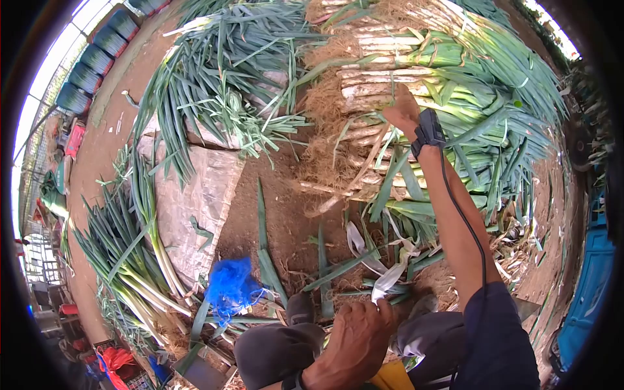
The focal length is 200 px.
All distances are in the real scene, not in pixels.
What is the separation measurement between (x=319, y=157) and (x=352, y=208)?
0.697ft

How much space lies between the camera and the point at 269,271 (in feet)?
2.09

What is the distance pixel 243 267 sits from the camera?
1.956 ft

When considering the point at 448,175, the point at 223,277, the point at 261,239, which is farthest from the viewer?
the point at 261,239

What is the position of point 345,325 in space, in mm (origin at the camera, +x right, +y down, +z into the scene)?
(38, 159, 208)

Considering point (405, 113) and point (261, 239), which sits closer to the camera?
point (405, 113)

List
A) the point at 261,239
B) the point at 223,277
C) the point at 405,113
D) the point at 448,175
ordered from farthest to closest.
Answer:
the point at 261,239 > the point at 223,277 > the point at 405,113 > the point at 448,175

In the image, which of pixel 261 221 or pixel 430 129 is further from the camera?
pixel 261 221

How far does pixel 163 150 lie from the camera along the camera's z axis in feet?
2.54

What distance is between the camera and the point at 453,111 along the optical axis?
1.327ft

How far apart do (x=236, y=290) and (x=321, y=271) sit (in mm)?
311

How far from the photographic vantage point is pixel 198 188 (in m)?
0.72

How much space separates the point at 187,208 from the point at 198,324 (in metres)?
0.49

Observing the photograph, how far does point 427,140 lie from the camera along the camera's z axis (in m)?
0.28

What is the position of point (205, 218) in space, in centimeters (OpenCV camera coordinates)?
(-42.6, 8.5, 68.9)

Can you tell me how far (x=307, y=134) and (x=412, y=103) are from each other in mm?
431

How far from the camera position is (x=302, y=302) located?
1.982 feet

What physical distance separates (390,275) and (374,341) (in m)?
0.49

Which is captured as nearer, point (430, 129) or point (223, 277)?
point (430, 129)

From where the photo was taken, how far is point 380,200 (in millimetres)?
586

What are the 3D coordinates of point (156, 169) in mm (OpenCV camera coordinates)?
(-732, -124, 705)

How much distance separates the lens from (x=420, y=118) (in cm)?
29.7

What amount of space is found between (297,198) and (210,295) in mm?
501
